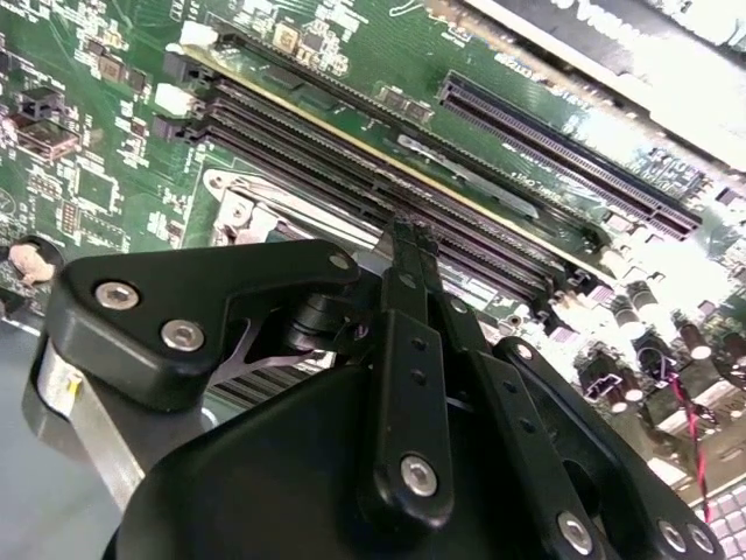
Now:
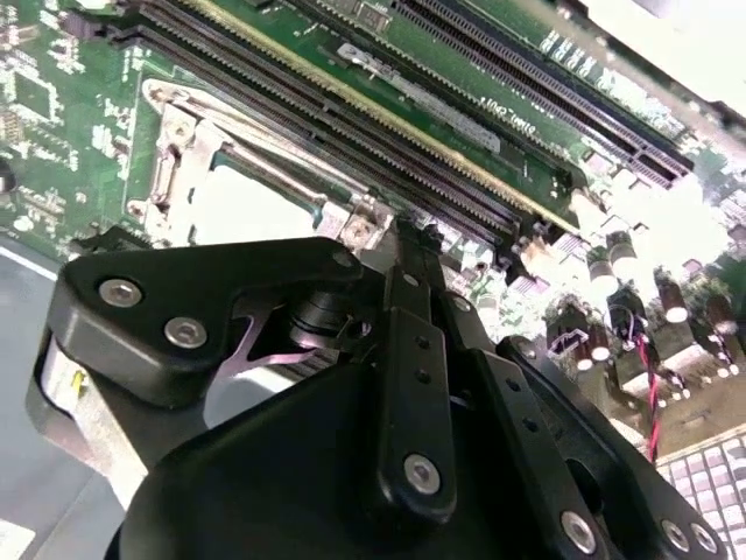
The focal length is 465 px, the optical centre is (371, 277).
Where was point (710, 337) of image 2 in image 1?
[732, 372]
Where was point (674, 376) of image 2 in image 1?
[704, 412]
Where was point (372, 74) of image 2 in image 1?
[427, 158]
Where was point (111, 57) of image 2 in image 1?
[175, 153]
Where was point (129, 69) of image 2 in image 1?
[192, 162]
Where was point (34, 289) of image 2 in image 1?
hidden
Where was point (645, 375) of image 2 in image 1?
[680, 412]
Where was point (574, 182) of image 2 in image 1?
[601, 240]
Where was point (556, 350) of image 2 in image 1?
[591, 395]
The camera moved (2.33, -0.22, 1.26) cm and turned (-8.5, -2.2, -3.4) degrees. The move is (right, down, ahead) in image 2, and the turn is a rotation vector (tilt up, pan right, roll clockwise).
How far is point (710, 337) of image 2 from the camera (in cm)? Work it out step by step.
In image 1: (732, 372)
Lens distortion: small
With the camera's turn undone = (732, 372) rotated by (8.5, 2.2, 3.4) degrees = (748, 325)
Shift in x = 748 - 710 = 38 px
Pixels from centre = 748 - 371 = 377 px
Depth = (focal length * move right - pixels from centre * move ahead) / shift = (465 * 2.33 - 377 * 1.26) / 38 = (1083.45 - 475.02) / 38 = 608.43 / 38 = 16.0 cm
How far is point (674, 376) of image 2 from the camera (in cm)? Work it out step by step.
In image 1: (704, 412)
Lens distortion: small
With the camera's turn undone = (704, 412) rotated by (8.5, 2.2, 3.4) degrees = (713, 362)
Shift in x = 713 - 674 = 39 px
Pixels from centre = 713 - 371 = 342 px
Depth = (focal length * move right - pixels from centre * move ahead) / shift = (465 * 2.33 - 342 * 1.26) / 39 = (1083.45 - 430.92) / 39 = 652.53 / 39 = 16.7 cm
